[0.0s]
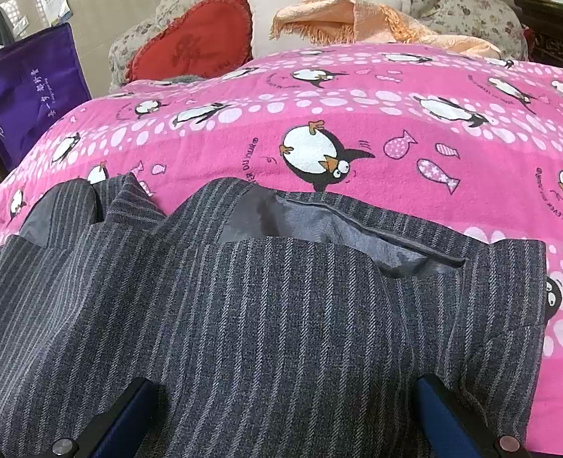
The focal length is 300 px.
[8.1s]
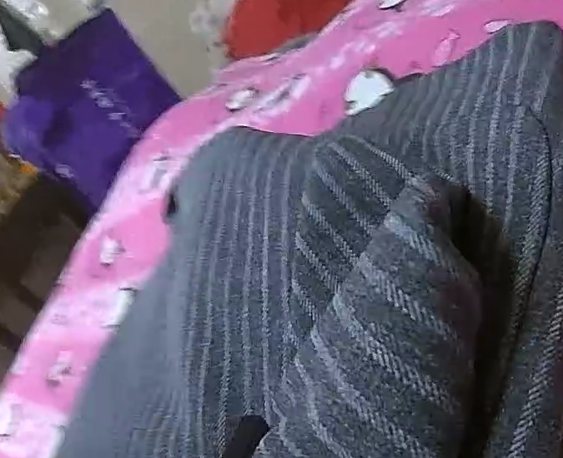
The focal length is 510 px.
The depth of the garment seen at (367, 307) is 9.1 centimetres.
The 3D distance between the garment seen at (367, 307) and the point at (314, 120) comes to 21.5 centimetres.
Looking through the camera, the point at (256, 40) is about 95.5 centimetres away.
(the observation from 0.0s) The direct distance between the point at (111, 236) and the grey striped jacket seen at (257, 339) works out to 8.4 centimetres.
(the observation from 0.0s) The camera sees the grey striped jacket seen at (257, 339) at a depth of 9.8 centimetres.
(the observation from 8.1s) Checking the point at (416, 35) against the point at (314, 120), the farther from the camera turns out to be the point at (314, 120).
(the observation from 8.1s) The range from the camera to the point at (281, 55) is 66.2 centimetres.
